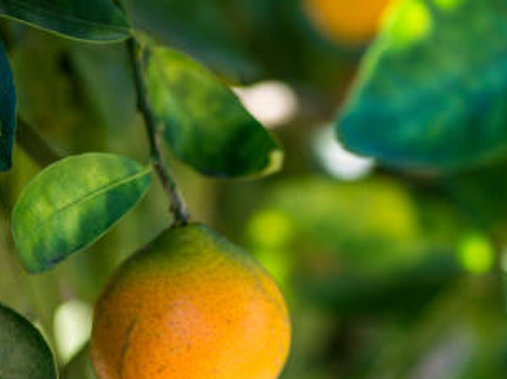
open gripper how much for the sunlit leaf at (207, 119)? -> About 30 millimetres
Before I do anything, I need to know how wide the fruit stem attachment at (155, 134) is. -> About 4 millimetres
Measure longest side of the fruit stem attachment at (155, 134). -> About 70 millimetres
